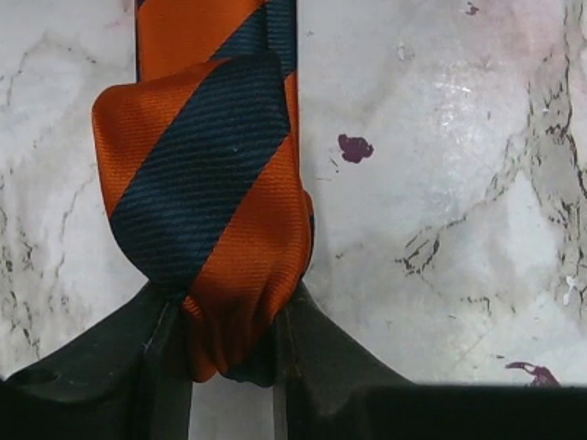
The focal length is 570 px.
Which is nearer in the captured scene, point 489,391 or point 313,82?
point 489,391

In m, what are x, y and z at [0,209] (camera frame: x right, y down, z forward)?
(-0.083, -0.003, 0.157)

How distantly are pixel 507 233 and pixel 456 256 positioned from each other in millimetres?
15

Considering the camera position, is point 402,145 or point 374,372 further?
point 402,145

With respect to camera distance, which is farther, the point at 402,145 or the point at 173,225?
the point at 402,145

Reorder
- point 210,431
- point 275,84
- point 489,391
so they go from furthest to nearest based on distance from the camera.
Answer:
point 210,431, point 275,84, point 489,391

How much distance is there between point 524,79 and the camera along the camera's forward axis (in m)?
0.157

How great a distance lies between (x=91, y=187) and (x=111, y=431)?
0.106m

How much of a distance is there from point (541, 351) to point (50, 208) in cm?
13.9

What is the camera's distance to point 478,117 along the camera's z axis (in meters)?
0.157

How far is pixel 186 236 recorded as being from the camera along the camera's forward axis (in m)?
0.109

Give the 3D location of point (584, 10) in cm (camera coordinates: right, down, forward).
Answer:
(7.9, -5.7, 15.8)

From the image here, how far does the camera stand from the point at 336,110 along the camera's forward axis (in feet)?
0.517

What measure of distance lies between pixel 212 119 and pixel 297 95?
56 mm

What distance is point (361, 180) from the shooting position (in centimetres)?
15.7

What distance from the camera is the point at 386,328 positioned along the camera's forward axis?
0.511ft

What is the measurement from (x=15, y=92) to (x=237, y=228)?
0.092 m

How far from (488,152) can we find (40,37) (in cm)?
13.0

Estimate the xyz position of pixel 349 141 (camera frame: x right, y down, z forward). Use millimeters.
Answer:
(15, -22, 157)

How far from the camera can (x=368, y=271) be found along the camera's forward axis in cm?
15.6

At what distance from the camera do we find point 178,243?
4.31 inches

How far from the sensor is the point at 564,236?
15.6cm

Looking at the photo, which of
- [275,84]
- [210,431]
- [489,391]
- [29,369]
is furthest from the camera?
[210,431]
